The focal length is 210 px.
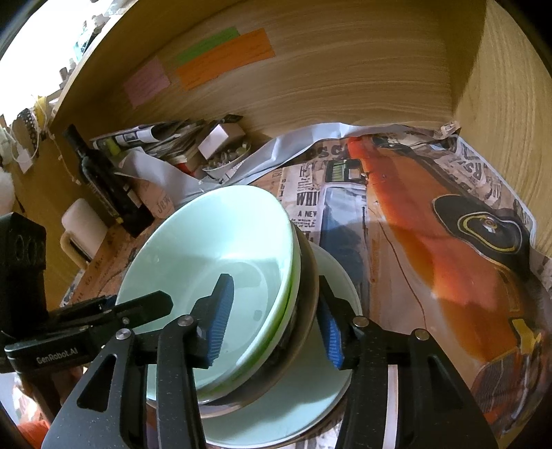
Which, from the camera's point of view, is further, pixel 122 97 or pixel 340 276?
pixel 122 97

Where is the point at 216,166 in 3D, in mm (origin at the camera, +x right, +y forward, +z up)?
(-102, 381, 117)

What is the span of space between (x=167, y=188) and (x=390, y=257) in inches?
14.86

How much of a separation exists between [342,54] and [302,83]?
0.310 feet

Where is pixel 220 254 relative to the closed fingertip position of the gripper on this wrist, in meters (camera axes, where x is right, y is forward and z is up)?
(-0.043, 0.045, 0.015)

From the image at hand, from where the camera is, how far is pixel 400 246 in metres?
0.184

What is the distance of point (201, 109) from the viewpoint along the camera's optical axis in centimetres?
39.6

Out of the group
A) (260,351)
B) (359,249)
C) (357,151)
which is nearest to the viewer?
(260,351)

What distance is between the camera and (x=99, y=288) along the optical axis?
1.031 feet

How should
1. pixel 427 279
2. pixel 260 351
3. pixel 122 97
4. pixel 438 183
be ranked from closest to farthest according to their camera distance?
1. pixel 260 351
2. pixel 427 279
3. pixel 438 183
4. pixel 122 97

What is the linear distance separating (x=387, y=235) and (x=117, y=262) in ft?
1.487

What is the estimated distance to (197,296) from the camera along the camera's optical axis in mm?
164

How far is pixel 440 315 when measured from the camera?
115 mm

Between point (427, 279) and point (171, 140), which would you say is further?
point (171, 140)

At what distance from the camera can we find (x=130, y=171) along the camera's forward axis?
0.349 metres

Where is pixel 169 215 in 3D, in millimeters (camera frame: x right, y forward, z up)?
(-187, 361, 26)

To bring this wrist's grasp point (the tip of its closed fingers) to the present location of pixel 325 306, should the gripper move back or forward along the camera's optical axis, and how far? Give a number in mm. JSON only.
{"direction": "back", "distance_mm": 37}

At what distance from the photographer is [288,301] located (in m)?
0.086

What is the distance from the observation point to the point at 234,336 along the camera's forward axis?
0.413 feet

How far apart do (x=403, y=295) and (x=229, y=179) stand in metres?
0.324

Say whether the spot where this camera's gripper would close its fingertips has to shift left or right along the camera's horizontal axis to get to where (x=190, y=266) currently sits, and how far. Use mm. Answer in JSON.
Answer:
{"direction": "left", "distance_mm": 71}

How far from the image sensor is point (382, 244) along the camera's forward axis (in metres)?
0.196

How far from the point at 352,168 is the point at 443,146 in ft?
0.684

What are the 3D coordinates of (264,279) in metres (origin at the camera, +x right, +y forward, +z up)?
(-0.004, 0.144, -0.035)

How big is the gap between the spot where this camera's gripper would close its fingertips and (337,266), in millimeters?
60

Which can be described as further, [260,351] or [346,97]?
[346,97]

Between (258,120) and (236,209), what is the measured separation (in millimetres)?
315
